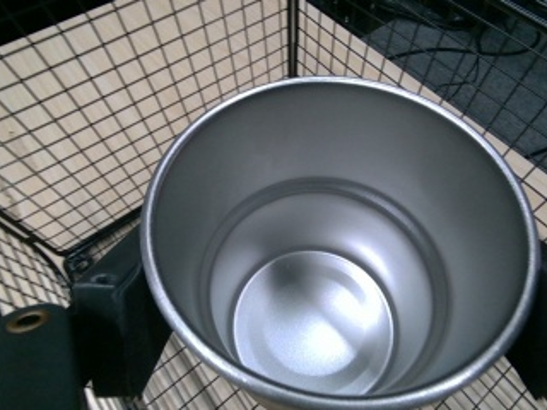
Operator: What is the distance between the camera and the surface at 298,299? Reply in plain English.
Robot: Roughly 115 mm from the viewpoint.
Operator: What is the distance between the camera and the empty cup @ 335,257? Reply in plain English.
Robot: Roughly 122 mm from the viewpoint.
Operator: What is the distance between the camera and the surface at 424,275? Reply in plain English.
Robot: Roughly 98 mm from the viewpoint.
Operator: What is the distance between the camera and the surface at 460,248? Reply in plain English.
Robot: Roughly 85 mm from the viewpoint.
